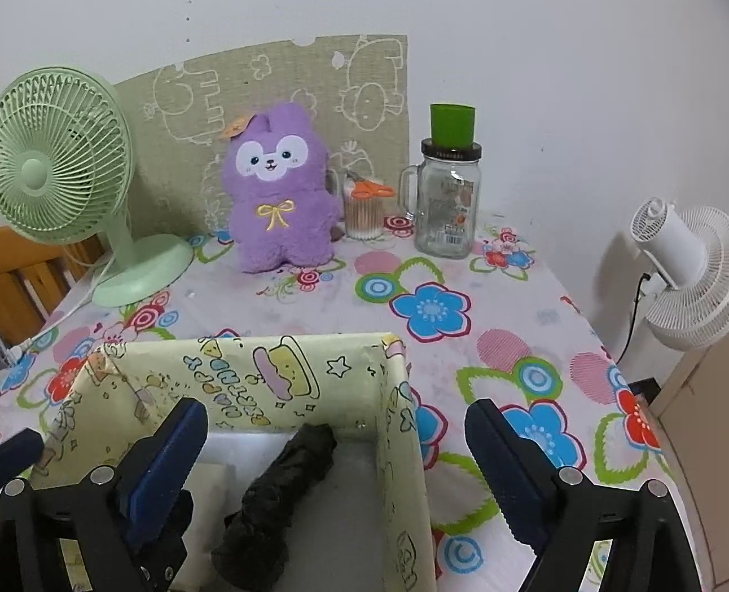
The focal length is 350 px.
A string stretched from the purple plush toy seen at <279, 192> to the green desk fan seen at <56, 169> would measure 26 centimetres.
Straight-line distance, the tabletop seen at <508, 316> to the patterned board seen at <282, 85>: 41 centimetres.
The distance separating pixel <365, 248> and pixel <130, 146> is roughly 31 centimetres.
